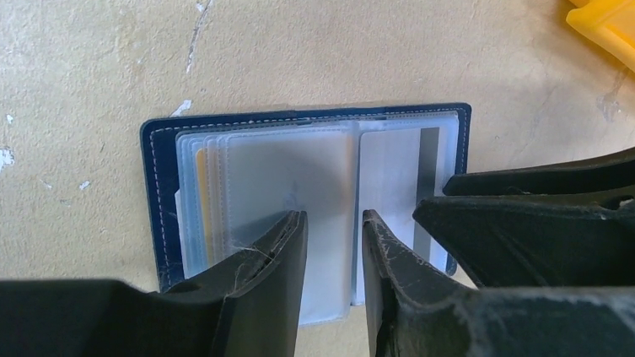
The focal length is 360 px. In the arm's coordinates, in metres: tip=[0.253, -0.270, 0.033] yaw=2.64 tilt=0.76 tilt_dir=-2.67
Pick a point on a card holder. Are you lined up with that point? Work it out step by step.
Card holder: pixel (332, 163)
Spot straight below the gripper: (311, 201)
Error right in the image: about 0.010 m
Error up in the image: about 0.017 m
Image right, in the arm's axes = (cos(yaw), sin(yaw)) = (cos(2.64), sin(2.64)) = (-0.877, 0.481)
Image up, in the arm's axes = (-sin(yaw), cos(yaw)) = (-0.481, -0.877)
Move = error right * image right + error up * image up = 0.010 * (-0.877, 0.481) + 0.017 * (-0.481, -0.877) = (-0.017, -0.010) m
Goal = tip + move = (0.253, -0.270) + (-0.017, -0.010) = (0.236, -0.280) m
Distance to move = sqrt((-0.017)^2 + (-0.010)^2) = 0.01972 m
Lined up (within 0.02 m)? 0.01972 < 0.02, so yes
